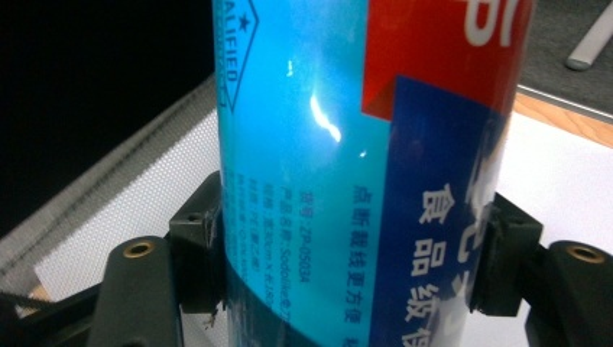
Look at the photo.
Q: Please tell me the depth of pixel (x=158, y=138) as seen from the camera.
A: 43.0cm.
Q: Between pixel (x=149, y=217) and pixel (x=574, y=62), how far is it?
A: 144.6cm.
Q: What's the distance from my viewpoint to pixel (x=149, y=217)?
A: 38.3cm.
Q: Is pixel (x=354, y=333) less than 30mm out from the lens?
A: Nope.
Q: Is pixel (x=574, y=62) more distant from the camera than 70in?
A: Nope.
